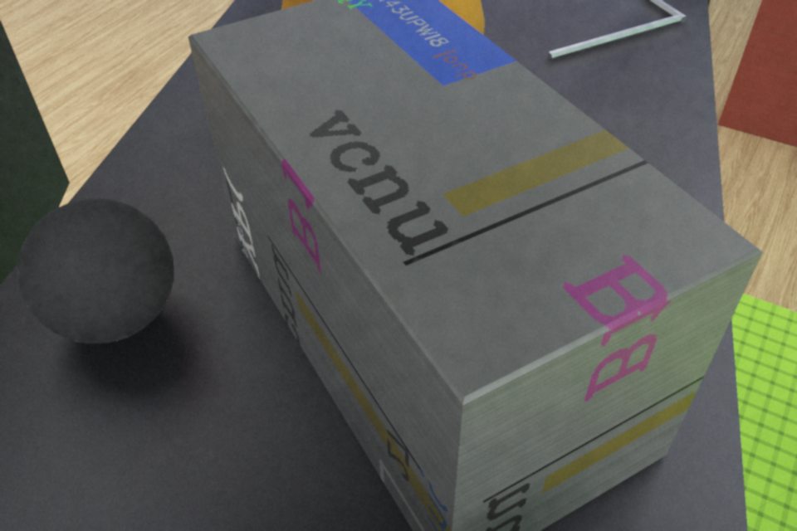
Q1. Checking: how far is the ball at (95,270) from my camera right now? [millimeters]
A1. 189

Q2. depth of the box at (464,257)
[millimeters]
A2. 135

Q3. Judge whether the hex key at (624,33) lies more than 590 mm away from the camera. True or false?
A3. false

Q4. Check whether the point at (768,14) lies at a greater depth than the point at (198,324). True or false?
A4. true

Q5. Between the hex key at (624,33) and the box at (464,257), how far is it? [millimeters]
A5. 231

